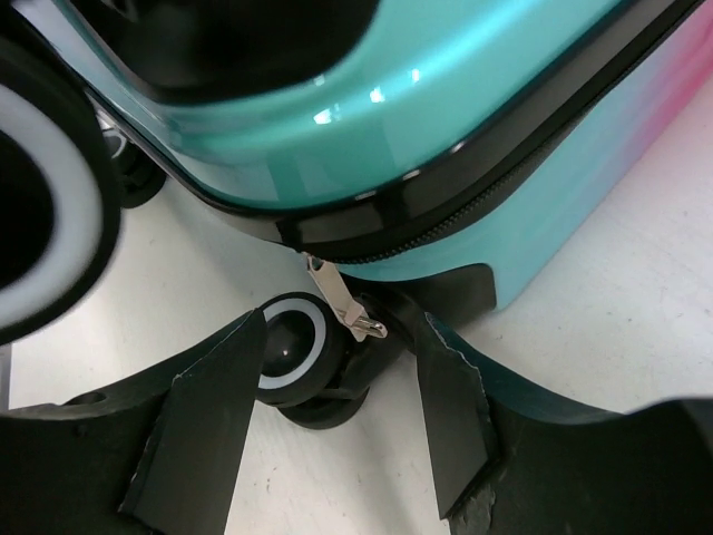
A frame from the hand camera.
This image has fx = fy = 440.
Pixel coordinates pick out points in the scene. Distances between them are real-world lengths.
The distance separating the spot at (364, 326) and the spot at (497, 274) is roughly 2.4 inches.
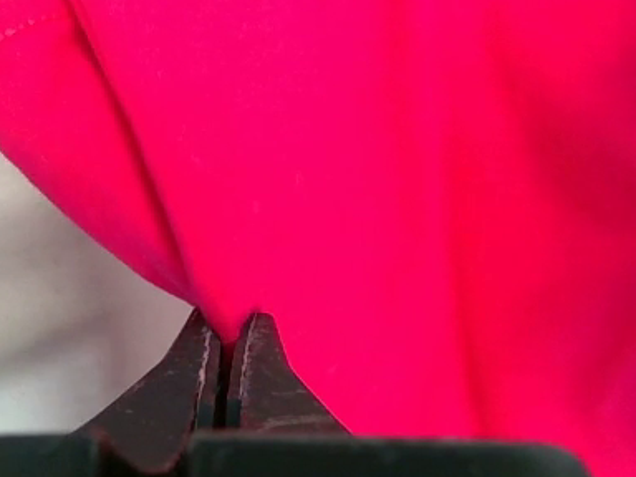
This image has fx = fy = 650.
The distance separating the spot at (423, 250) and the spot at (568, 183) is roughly 2.0 inches.
